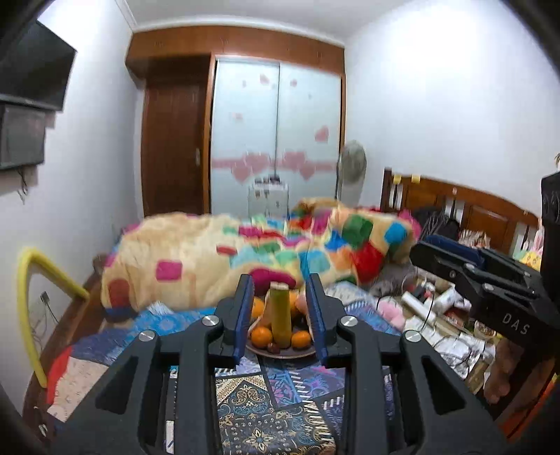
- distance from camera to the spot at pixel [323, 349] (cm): 7
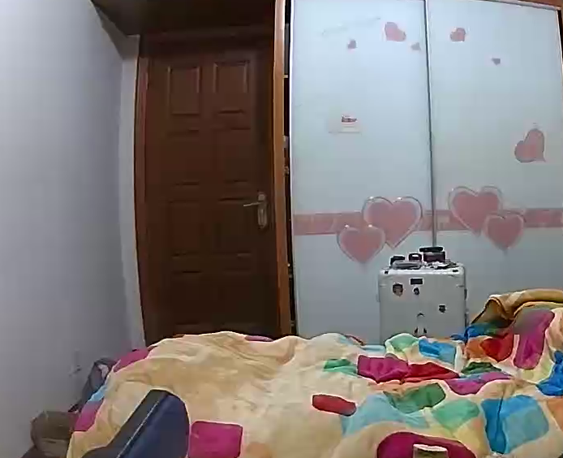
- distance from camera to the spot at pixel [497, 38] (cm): 228
